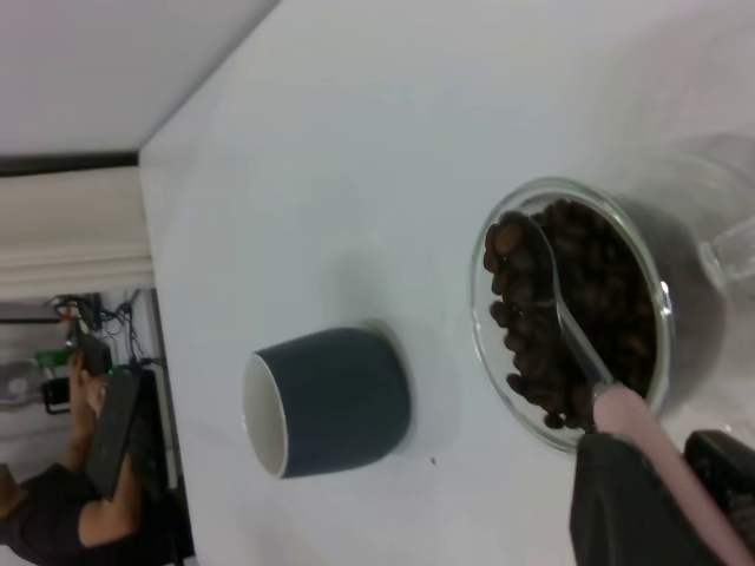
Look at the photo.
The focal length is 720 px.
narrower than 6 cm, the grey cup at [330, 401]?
nope
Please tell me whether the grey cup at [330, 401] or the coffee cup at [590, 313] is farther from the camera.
the grey cup
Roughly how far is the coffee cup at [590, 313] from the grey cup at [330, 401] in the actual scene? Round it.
about 23 cm
